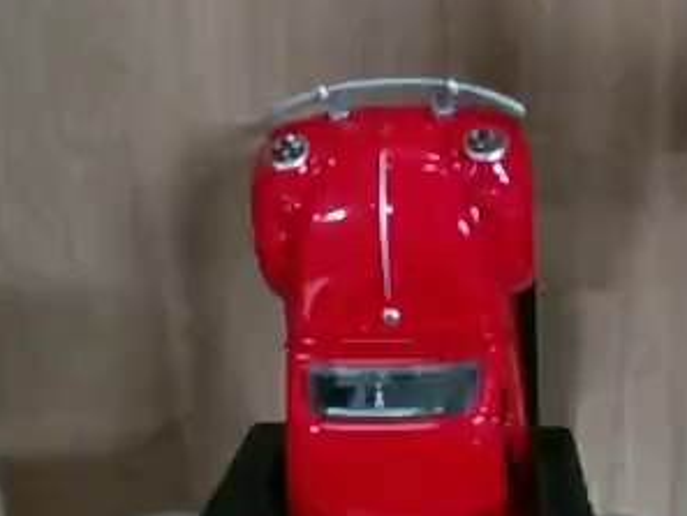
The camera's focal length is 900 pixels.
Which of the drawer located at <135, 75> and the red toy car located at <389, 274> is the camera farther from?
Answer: the drawer
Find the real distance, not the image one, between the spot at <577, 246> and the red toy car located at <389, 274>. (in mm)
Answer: 53 mm
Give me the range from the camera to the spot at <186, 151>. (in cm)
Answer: 18.3 cm
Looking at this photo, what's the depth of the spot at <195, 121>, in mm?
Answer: 180 mm
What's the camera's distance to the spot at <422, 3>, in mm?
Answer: 162 mm
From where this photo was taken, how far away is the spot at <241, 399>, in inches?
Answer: 7.8 in
